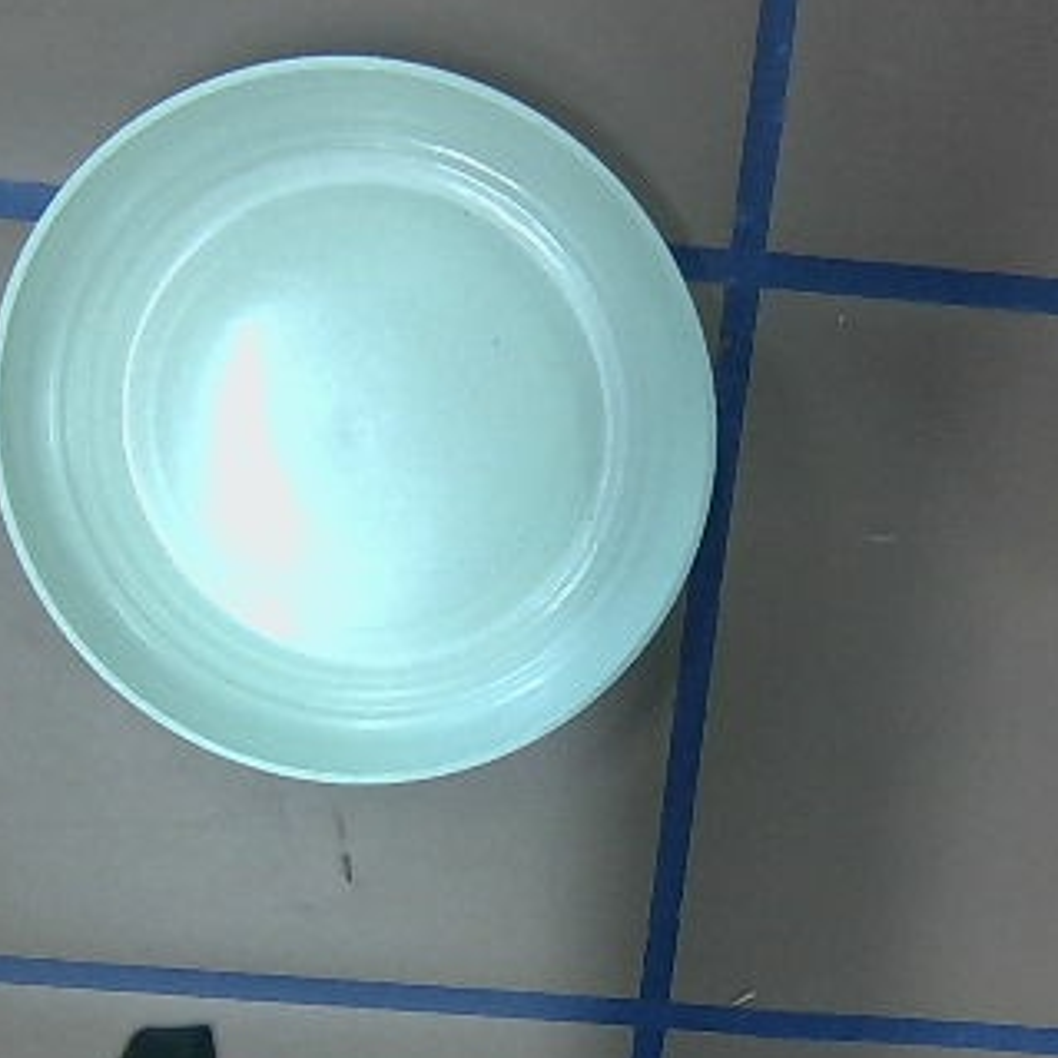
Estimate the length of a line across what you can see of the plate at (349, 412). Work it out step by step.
True size ≈ 19.7 cm
Opposite edges: (349, 58), (349, 781)
Size in pixels = 781 - 58 = 723 px
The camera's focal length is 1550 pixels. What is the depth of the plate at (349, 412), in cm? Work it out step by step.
Depth = focal length × true size / size in pixels = 1550 × 19.7 / 723 = 42.2 cm
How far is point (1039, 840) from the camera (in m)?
0.49
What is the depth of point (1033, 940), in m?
0.50
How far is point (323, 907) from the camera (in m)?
0.49
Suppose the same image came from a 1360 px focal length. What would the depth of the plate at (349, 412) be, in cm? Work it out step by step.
Depth = focal length × true size / size in pixels = 1360 × 19.7 / 723 = 37.1 cm
